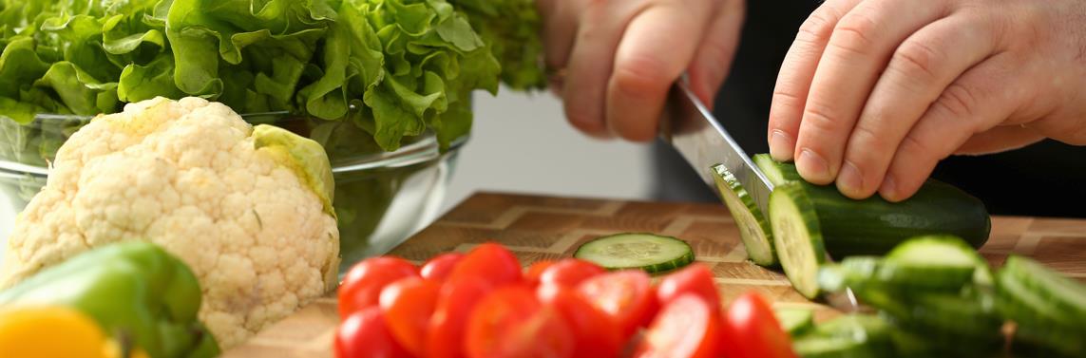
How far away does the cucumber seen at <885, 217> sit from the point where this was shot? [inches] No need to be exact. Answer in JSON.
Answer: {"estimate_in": 28}
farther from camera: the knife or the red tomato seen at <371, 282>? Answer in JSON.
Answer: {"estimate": "knife"}
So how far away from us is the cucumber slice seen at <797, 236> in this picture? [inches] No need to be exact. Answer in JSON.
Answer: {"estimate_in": 26}
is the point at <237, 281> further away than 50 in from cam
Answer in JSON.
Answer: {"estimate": false}
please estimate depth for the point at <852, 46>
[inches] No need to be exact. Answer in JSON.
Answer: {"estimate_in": 27}
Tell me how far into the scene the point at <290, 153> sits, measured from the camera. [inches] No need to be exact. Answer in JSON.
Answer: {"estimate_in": 26}
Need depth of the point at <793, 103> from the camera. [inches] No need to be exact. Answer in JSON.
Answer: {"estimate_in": 28}
